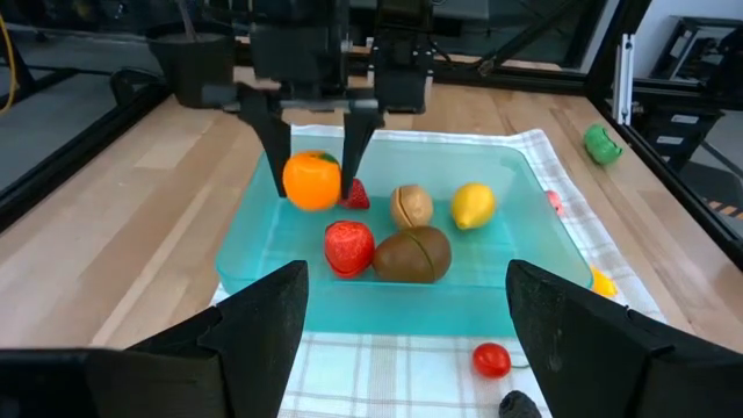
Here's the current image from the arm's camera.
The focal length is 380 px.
From fingertips to the yellow lemon, what's the distance?
My estimate: 0.264 meters.
